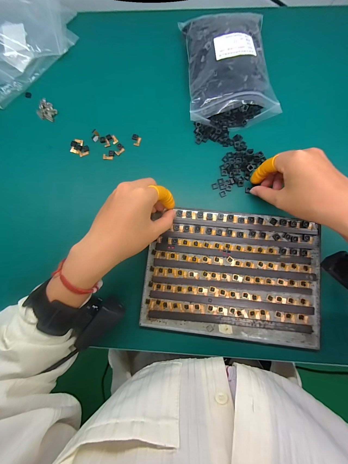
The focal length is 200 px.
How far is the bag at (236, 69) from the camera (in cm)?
31.4
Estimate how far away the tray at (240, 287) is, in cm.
29.4
